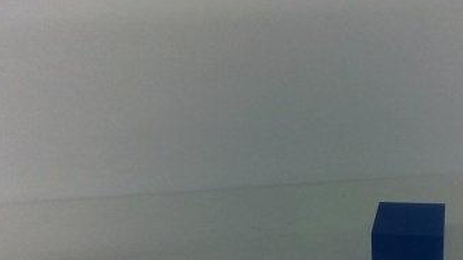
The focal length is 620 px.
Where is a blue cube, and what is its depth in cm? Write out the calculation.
Pixel: (408, 226)
Endpoints: (371, 247), (442, 249)
Size in the image = sqrt((442 - 371)^2 + (249 - 247)^2) = 71 px
Real size: about 4.9 cm
Distance from the camera = focal length * real size / size in the image = 620 * 4.9 / 71 = 42.8 cm
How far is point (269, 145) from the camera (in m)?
0.638
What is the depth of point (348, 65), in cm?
60.2
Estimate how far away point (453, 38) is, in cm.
59.2
